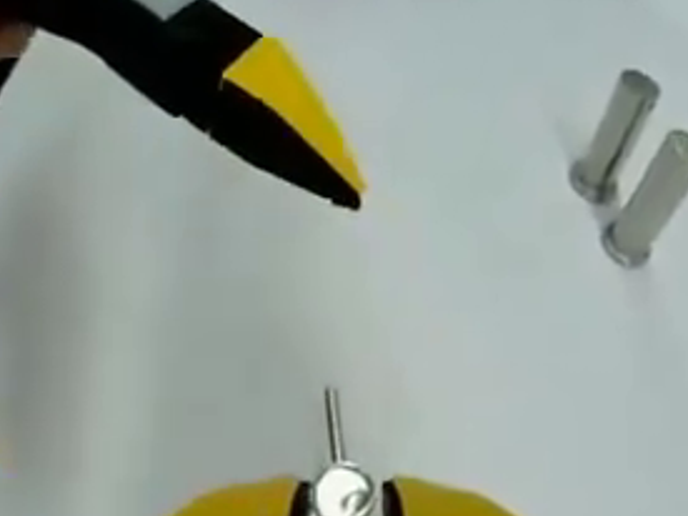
How far away does the surface at [38, 462] sit from the point where this was shot? Answer in millimeters. Number only.
156

How far away does the surface at [514, 126] sit from the point where this was shot? Answer in millimeters. Number only.
263

How far away does the surface at [126, 409] sit from the point where this was shot? Answer in millimeters. Number only.
171

How far away does the surface at [549, 23] sit from the point where this was shot? Answer in millimeters. Number only.
334

How far away does the surface at [384, 63] sit from the point where this was shot? Answer in millimeters. Number only.
291

How far away does the surface at [609, 469] sit from the point where this was shot? Answer in millimeters. Number only.
161

depth of the surface at [499, 444]
Answer in millimeters. Number only.
168

